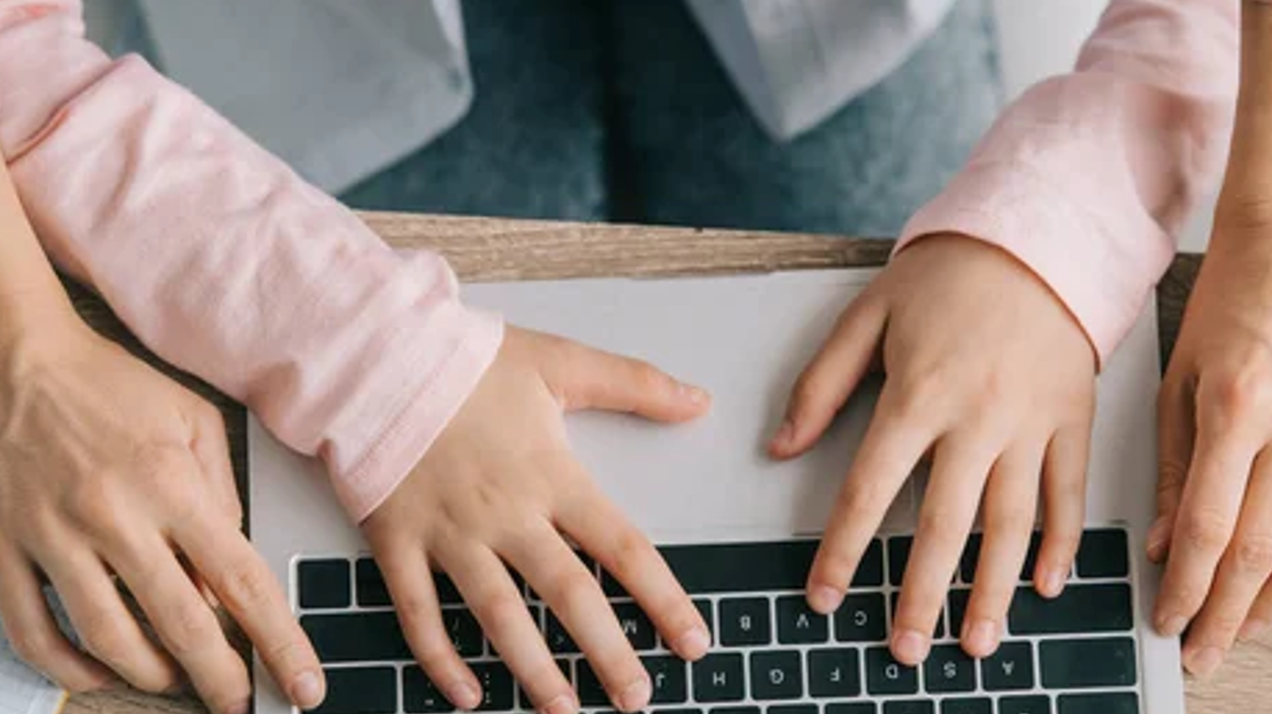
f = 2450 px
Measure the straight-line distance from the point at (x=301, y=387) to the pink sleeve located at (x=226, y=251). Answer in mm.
About 55 mm.
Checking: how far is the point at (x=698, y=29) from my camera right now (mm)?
About 1072 mm.
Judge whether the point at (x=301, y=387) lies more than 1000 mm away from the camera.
No.
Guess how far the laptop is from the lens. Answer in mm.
About 800 mm.
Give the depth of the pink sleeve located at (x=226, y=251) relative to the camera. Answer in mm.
About 813 mm.
